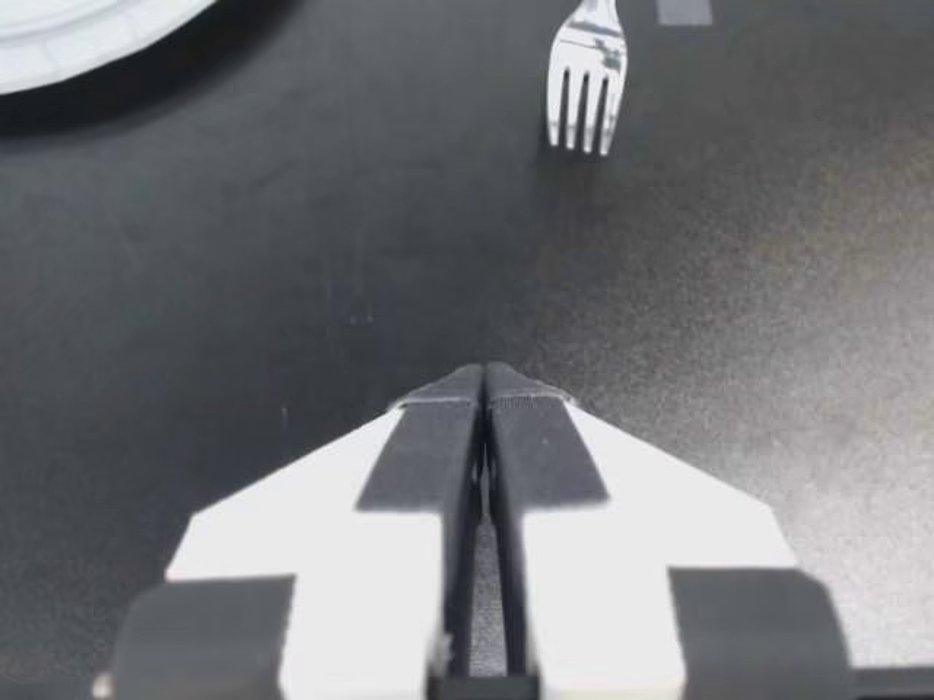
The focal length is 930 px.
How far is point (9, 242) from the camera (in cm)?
28.8
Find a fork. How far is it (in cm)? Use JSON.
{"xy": [588, 47], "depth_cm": 31.1}
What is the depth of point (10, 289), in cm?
28.5
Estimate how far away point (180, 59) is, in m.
0.307
